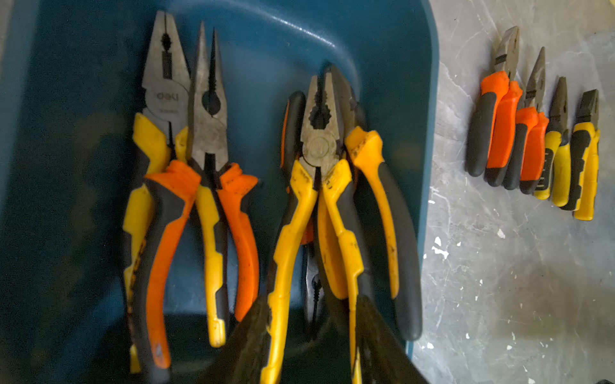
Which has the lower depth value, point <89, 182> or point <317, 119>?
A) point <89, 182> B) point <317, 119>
A

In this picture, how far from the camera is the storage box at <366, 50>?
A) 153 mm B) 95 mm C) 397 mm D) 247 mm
A

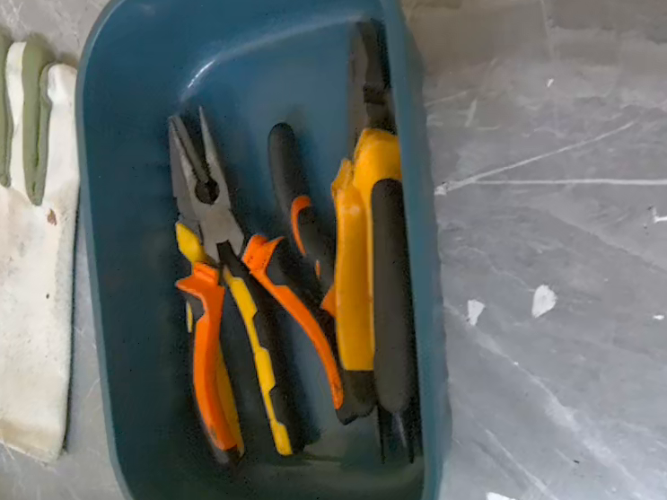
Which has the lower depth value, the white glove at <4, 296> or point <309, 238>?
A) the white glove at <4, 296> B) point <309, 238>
B

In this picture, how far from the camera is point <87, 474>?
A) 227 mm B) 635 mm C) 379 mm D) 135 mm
C

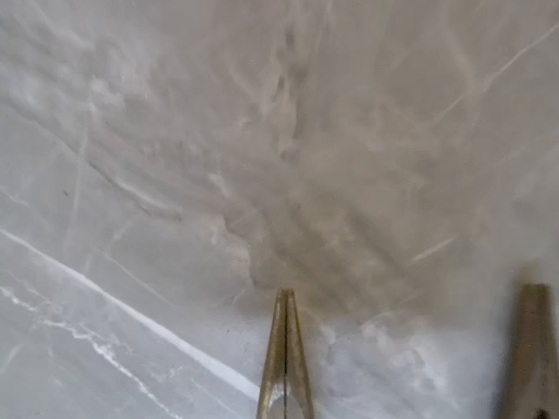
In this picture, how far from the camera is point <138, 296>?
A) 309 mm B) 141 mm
B

